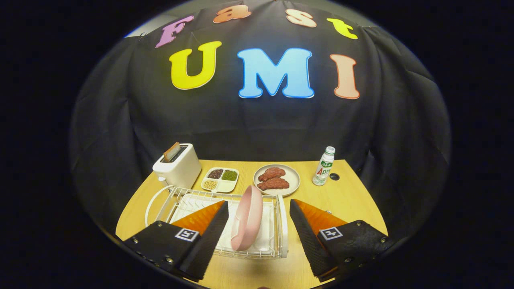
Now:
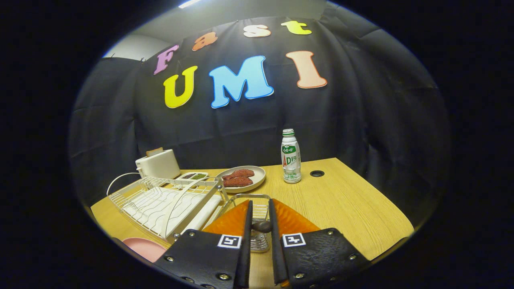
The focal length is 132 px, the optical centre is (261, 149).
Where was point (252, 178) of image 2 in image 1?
[287, 180]
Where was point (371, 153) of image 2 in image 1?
[369, 158]
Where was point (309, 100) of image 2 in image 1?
[340, 108]
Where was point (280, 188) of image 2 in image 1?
[312, 190]
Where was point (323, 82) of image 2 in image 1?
[357, 94]
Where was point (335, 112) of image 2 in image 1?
[355, 123]
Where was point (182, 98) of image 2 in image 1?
[198, 80]
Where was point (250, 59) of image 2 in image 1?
[294, 50]
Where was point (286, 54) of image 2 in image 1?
[331, 55]
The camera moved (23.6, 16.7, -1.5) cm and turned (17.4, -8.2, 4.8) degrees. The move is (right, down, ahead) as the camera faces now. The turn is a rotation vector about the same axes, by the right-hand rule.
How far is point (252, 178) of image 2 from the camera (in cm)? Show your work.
In image 1: (287, 180)
Lens distortion: small
With the camera's turn undone = (287, 180) rotated by (-17.4, 8.2, -4.8) degrees = (317, 226)
Shift in x = 317 - 252 = 65 px
Pixels from centre = 317 - 261 = 56 px
Depth = (focal length * move right - pixels from centre * move ahead) / shift = (132 * 23.6 - 56 * (-1.5)) / 65 = (3115.2 - (-84)) / 65 = 3199.2 / 65 = 49.2 cm
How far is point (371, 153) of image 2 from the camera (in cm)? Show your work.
In image 1: (369, 158)
Lens distortion: too large to triangulate
Depth ≈ 55.2 cm
